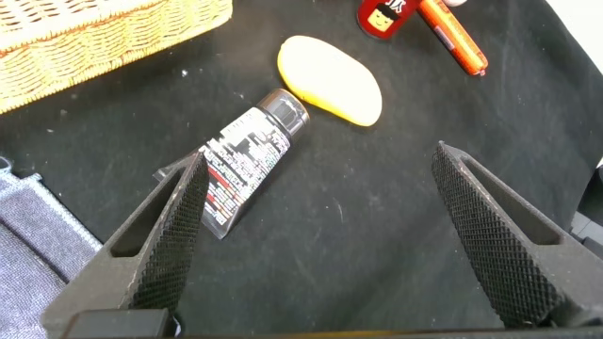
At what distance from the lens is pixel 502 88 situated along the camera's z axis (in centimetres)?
45.8

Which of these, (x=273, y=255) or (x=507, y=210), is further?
(x=273, y=255)

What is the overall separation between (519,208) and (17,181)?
0.948ft

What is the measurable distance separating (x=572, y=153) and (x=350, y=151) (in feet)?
1.36

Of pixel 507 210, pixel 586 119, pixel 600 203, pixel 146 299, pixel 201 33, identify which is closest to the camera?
pixel 146 299

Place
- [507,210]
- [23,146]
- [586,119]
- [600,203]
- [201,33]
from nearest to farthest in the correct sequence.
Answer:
1. [507,210]
2. [23,146]
3. [201,33]
4. [600,203]
5. [586,119]

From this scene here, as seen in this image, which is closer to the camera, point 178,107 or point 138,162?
point 138,162

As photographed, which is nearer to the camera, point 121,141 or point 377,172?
point 121,141

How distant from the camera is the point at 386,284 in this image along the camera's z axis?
0.29m

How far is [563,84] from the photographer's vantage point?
1.743 feet

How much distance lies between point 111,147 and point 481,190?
0.26 meters

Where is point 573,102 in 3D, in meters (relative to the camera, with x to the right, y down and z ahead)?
(0.484, -0.116, 0.526)

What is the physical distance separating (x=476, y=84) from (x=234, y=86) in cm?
35.3

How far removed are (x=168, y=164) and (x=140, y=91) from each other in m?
0.07

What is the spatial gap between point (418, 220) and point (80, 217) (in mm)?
312

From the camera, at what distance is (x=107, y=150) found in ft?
0.79

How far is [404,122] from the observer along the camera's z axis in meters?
0.36

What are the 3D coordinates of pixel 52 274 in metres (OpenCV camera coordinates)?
(-0.158, 0.069, 0.195)

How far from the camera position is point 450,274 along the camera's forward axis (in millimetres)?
325

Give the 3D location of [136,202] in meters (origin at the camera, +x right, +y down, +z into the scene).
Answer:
(-0.126, 0.027, 0.238)

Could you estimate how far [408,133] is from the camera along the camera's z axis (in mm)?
362

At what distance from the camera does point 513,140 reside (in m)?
0.43

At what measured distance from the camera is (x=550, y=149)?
46.2 cm
